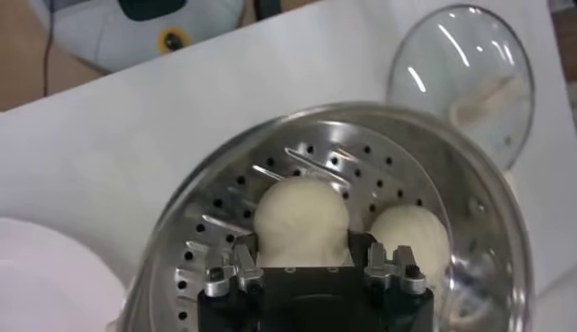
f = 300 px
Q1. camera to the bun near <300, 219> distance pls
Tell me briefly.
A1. The z-distance from the camera to the bun near <300, 219> is 22.7cm.

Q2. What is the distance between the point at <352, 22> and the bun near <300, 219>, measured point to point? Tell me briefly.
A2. The real-world distance between the point at <352, 22> and the bun near <300, 219> is approximately 31.9cm.

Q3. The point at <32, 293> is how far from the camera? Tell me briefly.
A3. The depth of the point at <32, 293> is 32.0cm.

